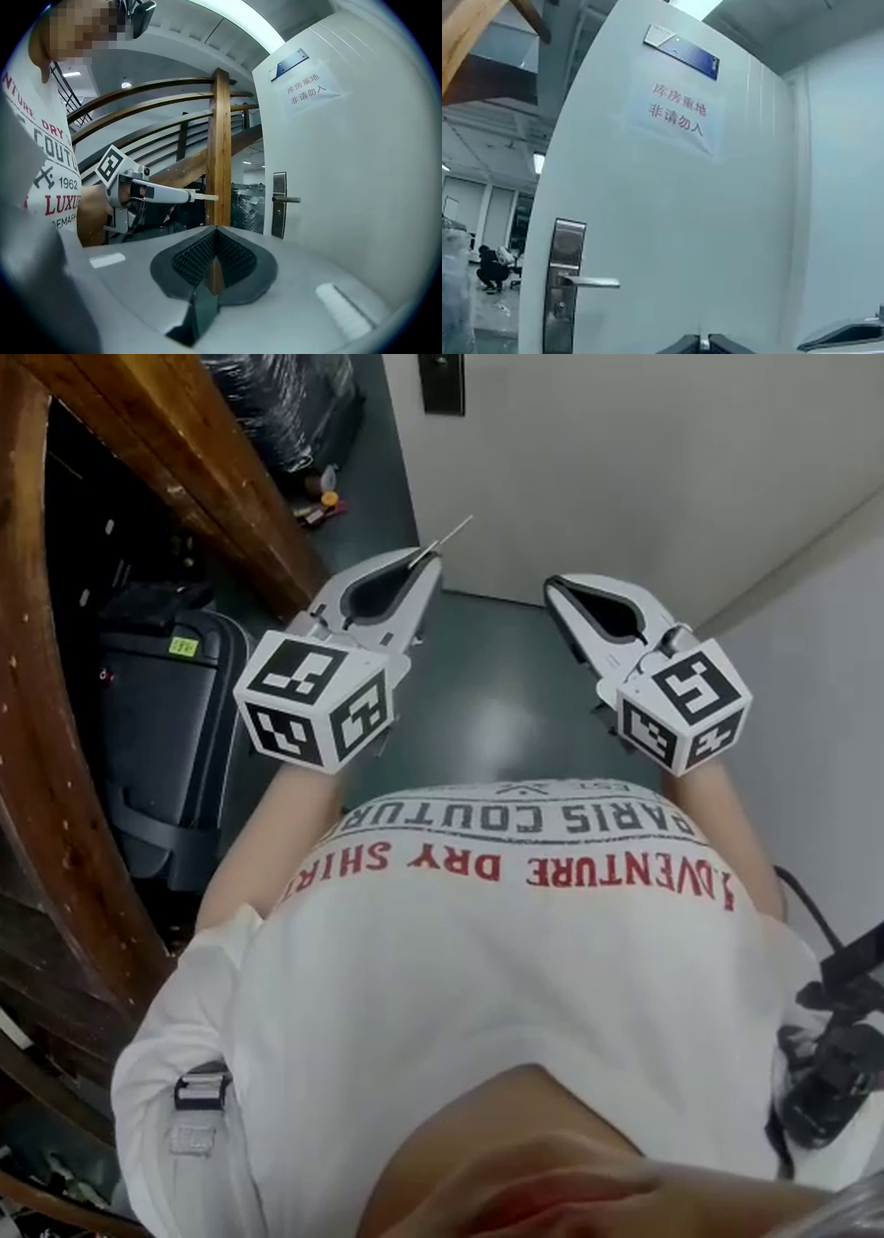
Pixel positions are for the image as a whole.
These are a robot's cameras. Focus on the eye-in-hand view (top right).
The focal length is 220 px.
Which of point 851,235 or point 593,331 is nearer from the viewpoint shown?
point 593,331

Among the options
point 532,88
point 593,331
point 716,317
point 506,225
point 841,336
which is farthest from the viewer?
point 506,225

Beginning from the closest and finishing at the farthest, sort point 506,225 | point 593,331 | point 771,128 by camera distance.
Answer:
point 593,331 → point 771,128 → point 506,225

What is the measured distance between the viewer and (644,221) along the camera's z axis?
0.57 metres

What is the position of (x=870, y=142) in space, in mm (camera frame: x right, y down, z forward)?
(746, -174, 607)

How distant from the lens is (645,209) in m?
0.58

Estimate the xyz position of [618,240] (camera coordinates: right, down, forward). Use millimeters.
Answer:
(-115, 156, 530)

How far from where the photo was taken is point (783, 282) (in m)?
0.69

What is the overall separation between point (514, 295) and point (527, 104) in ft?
9.43

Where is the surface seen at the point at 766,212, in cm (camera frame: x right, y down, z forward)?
(37.8, 11.9, 73.2)

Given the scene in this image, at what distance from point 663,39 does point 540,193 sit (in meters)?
0.63

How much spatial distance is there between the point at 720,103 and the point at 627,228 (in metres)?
0.54

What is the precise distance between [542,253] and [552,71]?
1.65 m

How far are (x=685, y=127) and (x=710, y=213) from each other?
0.914ft

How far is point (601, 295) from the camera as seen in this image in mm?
477

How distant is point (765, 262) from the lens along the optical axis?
2.224 feet

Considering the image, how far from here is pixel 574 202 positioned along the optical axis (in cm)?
51.8

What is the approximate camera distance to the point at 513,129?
2.68m

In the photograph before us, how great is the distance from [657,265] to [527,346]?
0.38 m

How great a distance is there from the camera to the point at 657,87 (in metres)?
0.68

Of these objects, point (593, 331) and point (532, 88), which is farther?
point (532, 88)

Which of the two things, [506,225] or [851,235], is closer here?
[851,235]

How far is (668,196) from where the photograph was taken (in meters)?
0.61
